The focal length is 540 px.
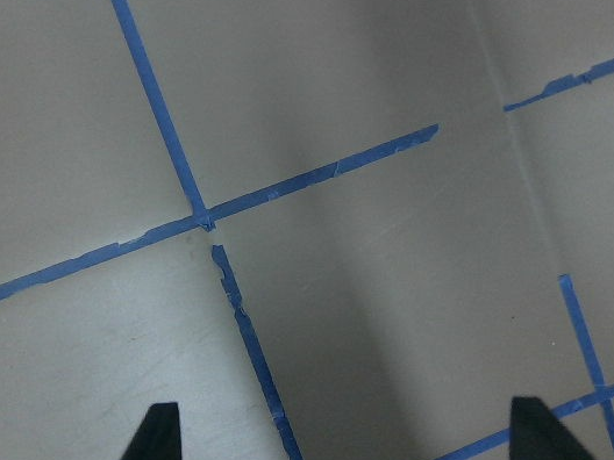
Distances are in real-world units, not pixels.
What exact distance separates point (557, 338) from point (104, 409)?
13.66 inches

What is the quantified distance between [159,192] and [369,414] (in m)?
0.228

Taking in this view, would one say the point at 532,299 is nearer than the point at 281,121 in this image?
No

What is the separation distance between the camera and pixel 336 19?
388 millimetres

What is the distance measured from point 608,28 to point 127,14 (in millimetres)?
359

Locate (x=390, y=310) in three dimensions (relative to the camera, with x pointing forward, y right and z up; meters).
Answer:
(0.408, 0.063, -0.061)

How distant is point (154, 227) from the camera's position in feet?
1.271

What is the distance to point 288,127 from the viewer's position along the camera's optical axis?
15.38 inches

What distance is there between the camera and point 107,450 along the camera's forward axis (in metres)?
0.397

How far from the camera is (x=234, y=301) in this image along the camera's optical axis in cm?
39.7

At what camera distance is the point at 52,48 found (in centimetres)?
37.1

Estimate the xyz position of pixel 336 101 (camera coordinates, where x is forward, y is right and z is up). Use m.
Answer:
(0.392, 0.022, 0.094)

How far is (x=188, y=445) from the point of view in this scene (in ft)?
1.320

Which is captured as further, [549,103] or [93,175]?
[549,103]

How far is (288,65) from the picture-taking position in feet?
1.270

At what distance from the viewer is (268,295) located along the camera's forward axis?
1.309 feet

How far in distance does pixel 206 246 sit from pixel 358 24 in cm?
19.7

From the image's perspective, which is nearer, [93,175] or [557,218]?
[93,175]

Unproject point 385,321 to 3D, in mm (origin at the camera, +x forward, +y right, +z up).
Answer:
(409, 59, -69)

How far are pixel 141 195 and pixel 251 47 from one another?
133mm

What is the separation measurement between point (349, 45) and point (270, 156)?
99 mm
